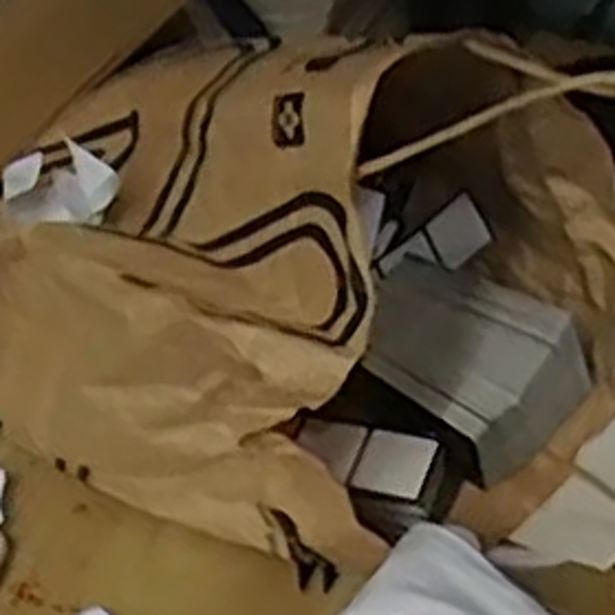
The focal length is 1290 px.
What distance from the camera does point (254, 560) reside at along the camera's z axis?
57.6 centimetres

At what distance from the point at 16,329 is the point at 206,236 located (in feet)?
0.47

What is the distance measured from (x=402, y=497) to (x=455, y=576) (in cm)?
6.5

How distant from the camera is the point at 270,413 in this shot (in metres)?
0.51

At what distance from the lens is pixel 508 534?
586 mm

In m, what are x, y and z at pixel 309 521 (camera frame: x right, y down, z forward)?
(0.001, 0.092, 0.546)

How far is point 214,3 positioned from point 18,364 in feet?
1.08

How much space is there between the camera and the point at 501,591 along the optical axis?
0.49 meters

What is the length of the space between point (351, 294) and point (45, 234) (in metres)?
0.17

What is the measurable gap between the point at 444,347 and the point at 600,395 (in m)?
0.08

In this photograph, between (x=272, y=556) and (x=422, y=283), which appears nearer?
(x=272, y=556)

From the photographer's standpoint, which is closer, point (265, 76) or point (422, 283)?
point (265, 76)

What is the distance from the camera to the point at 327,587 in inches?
22.19

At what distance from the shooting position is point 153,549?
593 millimetres

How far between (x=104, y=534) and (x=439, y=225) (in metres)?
0.24

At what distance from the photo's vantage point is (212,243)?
0.57m

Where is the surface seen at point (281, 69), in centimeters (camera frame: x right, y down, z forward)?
(-1.1, -9.8, 54.1)

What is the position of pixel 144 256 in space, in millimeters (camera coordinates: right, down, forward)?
(-70, -22, 558)

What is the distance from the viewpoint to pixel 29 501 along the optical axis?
632mm

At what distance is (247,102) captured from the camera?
543 mm
